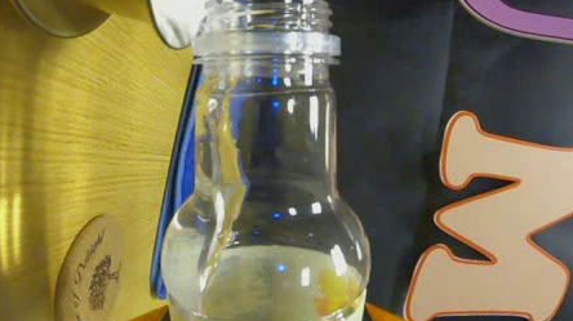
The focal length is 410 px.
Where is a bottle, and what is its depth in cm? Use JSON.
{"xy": [263, 261], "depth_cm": 9.5}
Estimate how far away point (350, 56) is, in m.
0.613
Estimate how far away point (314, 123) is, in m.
0.100
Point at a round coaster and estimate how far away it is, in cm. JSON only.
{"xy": [92, 267], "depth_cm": 24.5}
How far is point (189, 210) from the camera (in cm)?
10.6
